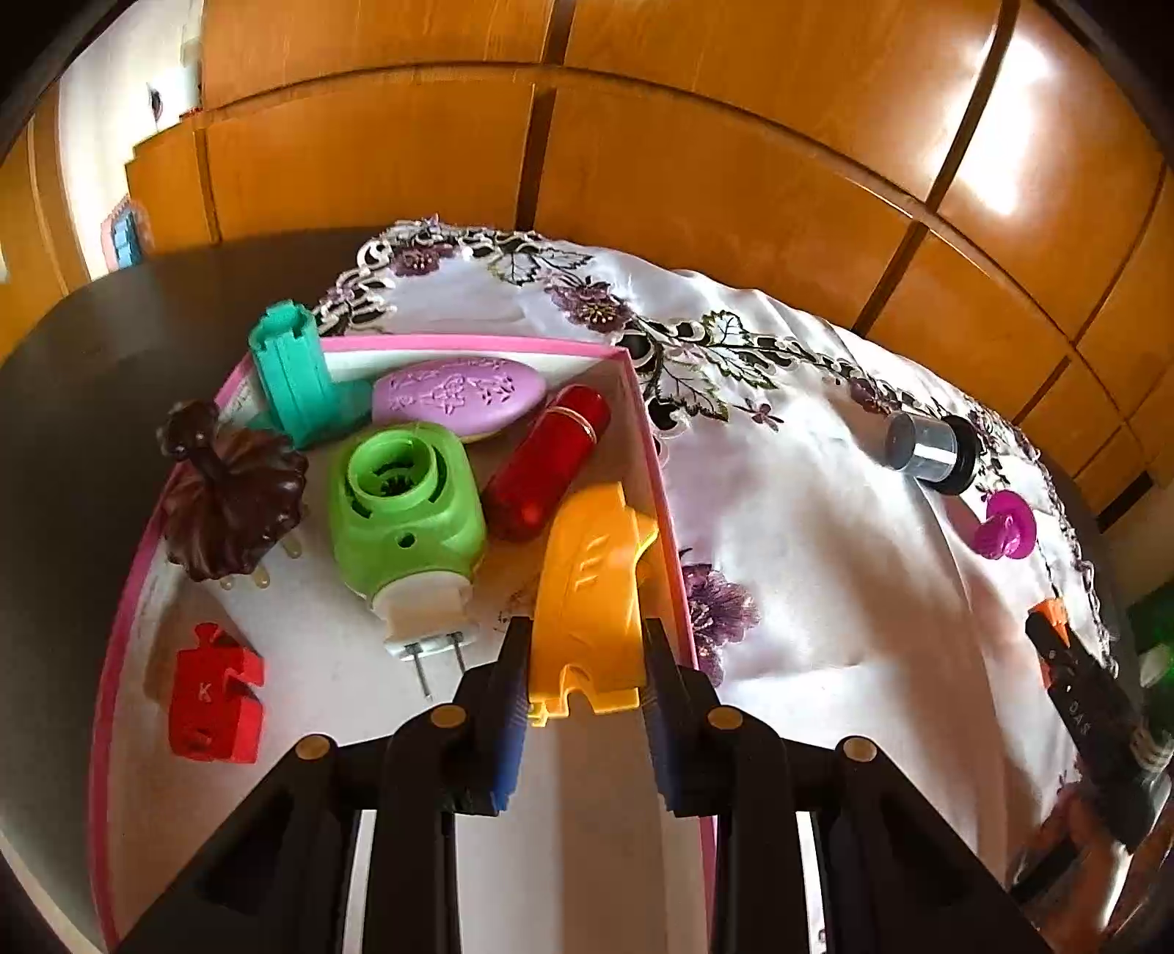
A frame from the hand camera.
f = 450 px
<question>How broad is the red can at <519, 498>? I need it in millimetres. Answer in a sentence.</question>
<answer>A gripper closing on the red can at <519, 498> needs an opening of about 23 mm.</answer>
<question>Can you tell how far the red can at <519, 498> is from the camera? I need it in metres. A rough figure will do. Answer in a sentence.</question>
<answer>From the viewpoint of this photo, the red can at <519, 498> is 0.15 m away.</answer>
